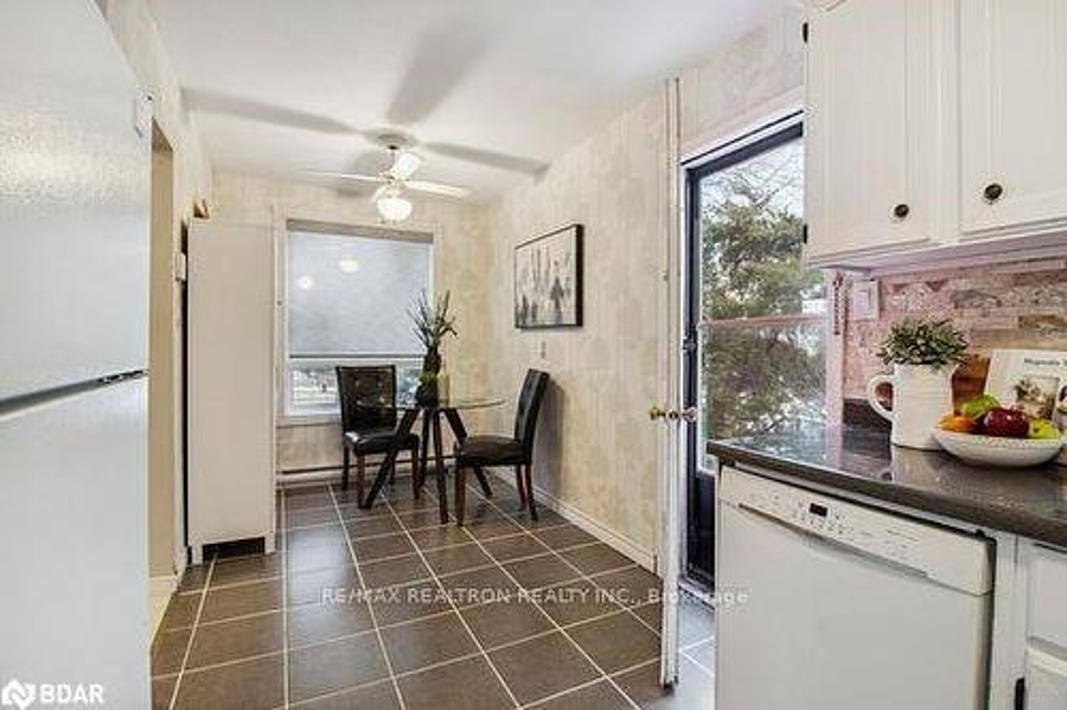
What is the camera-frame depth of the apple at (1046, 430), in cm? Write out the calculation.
Opposite edges: (1029, 431), (1060, 431)
True span across the view ≈ 6.8 cm
Span in pixels = 1060 - 1029 = 31 px
Focal length ≈ 530 px
Depth = focal length × true span / span in pixels = 530 × 6.8 / 31 = 116.3 cm
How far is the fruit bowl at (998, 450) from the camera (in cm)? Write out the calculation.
Opposite edges: (934, 437), (1063, 446)
True span across the view ≈ 27.6 cm
Span in pixels = √((1063 - 934)² + (446 - 437)²) = 129 px
Depth = focal length × true span / span in pixels = 530 × 27.6 / 129 = 113.4 cm
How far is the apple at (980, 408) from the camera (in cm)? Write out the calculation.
Opposite edges: (962, 415), (995, 397)
True span across the view ≈ 8.6 cm
Span in pixels = √((995 - 962)² + (415 - 397)²) = 38 px
Depth = focal length × true span / span in pixels = 530 × 8.6 / 38 = 119.9 cm
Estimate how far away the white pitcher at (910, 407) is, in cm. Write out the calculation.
Opposite edges: (866, 401), (952, 401)
True span across the view ≈ 22.1 cm
Span in pixels = 952 - 866 = 86 px
Depth = focal length × true span / span in pixels = 530 × 22.1 / 86 = 136.2 cm
